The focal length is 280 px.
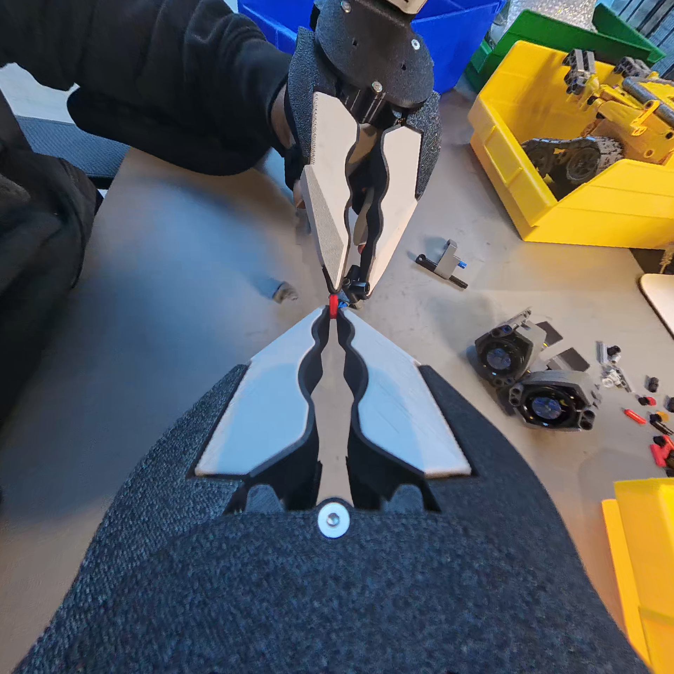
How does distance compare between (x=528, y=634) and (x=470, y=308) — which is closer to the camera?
(x=528, y=634)

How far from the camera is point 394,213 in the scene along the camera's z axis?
157mm

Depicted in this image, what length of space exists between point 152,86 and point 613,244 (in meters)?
0.515

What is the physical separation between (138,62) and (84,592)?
1.099 ft

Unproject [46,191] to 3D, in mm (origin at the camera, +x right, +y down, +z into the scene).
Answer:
(-179, -89, 174)

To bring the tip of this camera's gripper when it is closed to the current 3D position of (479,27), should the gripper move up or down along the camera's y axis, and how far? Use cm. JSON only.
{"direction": "up", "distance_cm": 40.3}

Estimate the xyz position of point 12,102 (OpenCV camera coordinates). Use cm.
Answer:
(-41.5, -30.0, 36.2)

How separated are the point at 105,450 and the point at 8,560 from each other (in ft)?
0.173

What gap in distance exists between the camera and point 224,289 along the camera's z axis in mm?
216

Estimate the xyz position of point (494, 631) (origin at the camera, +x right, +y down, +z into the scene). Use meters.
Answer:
(0.022, 0.041, 0.040)

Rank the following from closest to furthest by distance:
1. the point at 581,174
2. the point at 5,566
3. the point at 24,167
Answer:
the point at 5,566, the point at 24,167, the point at 581,174

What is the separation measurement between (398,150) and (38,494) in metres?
0.262

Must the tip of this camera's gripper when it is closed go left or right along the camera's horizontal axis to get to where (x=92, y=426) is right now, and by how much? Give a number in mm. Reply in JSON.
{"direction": "left", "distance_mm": 137}

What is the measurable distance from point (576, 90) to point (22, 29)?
0.501m

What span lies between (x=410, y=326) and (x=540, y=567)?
0.196 m

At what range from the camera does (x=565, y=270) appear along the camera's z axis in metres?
0.316

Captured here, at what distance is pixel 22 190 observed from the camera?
0.152 m

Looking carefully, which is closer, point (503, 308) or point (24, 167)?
point (24, 167)

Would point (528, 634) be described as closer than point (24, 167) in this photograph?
Yes

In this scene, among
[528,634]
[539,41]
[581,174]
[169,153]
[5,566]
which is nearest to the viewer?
[528,634]

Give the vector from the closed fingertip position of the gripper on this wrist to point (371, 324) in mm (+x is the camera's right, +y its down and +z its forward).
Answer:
(28, 5, 77)

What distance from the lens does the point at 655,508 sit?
0.157m

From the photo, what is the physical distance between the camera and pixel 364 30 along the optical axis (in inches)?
6.03

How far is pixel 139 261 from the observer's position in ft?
0.691

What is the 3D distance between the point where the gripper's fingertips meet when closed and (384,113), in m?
0.121

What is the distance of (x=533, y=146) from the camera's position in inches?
13.73

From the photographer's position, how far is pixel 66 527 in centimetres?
13.9
